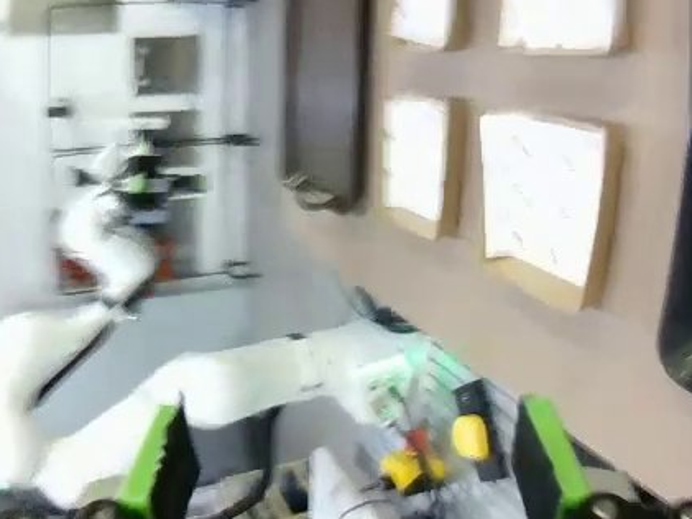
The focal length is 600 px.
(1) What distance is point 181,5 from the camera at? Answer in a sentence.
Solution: The camera sees point 181,5 at a depth of 3.700 m.
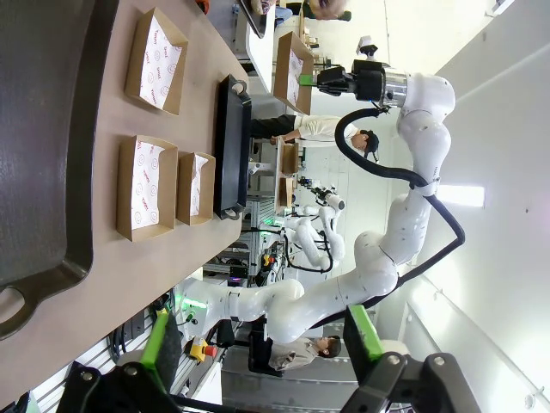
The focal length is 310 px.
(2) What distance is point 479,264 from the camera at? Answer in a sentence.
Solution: The camera sees point 479,264 at a depth of 2.327 m.
